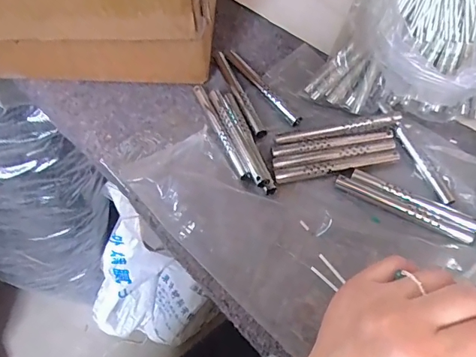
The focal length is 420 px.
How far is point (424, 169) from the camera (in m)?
0.351
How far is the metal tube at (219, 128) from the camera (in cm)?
37.5
